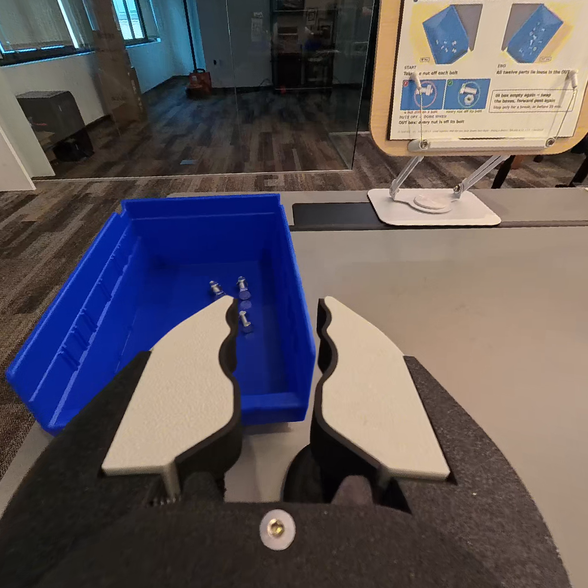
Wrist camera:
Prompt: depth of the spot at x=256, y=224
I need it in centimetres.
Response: 44.0 centimetres.

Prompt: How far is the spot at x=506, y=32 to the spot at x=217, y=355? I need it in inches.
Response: 23.8 inches.

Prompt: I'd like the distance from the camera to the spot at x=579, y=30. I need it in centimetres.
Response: 46.4 centimetres.

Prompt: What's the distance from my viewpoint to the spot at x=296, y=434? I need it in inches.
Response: 10.6 inches.

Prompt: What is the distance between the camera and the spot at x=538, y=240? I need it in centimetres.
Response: 55.0 centimetres.

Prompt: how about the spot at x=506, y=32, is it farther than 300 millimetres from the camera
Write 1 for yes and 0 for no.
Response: 1

